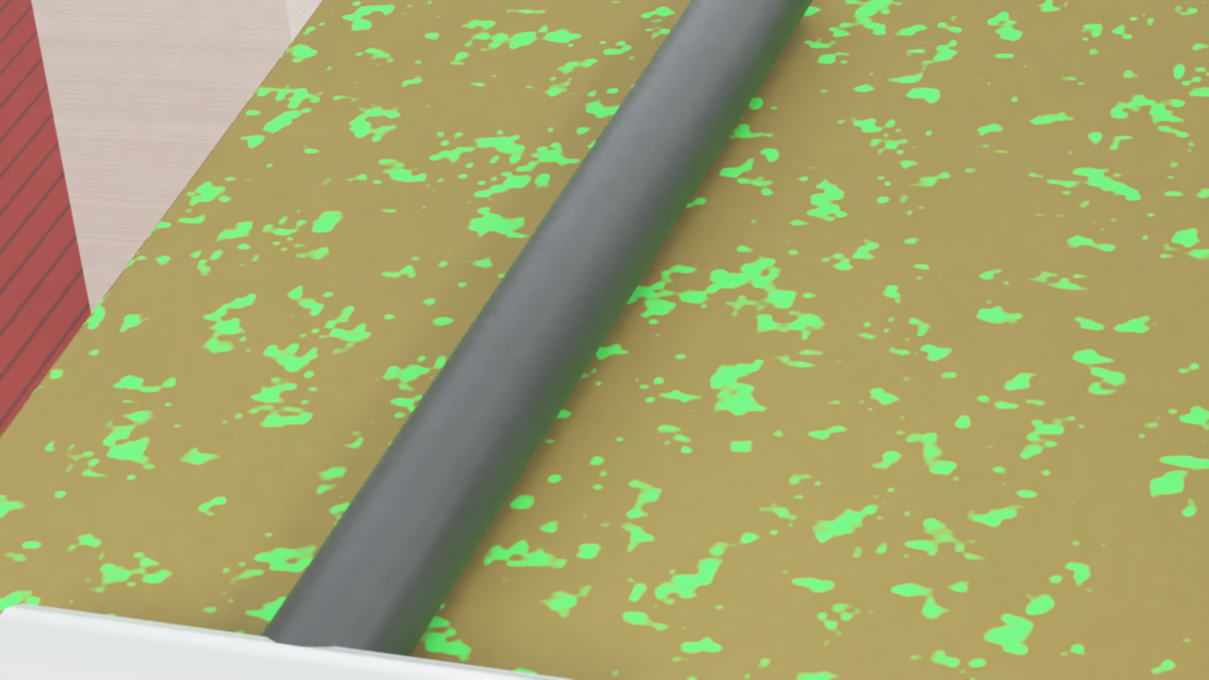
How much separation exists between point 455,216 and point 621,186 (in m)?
0.059

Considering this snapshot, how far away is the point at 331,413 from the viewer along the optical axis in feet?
2.326

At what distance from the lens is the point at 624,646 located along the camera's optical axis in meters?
0.631

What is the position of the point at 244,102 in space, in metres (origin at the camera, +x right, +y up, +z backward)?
(-0.244, 0.161, -2.311)

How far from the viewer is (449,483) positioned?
0.641 m

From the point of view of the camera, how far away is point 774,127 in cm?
79.9

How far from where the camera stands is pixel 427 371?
72.0 centimetres

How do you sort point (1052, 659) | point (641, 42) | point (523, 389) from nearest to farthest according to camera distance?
point (1052, 659) < point (523, 389) < point (641, 42)

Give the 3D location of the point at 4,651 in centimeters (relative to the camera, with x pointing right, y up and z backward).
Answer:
(-10.6, -5.5, -60.4)

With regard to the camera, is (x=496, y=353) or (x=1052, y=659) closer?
(x=1052, y=659)

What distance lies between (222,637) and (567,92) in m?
0.257

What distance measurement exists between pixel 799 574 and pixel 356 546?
0.282 feet

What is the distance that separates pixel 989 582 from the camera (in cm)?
63.9

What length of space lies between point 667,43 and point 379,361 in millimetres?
115

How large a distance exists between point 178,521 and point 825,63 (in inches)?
8.86

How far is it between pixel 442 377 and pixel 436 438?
0.025 meters

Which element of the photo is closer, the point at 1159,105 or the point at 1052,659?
the point at 1052,659

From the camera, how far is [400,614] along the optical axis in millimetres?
614

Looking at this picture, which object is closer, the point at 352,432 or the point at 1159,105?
the point at 352,432

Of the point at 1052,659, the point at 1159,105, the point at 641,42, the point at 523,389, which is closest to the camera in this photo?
the point at 1052,659

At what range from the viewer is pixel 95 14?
2.305 m

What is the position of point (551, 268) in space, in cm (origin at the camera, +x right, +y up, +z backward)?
(-1.1, 1.5, -70.1)

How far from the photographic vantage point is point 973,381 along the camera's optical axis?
0.698m
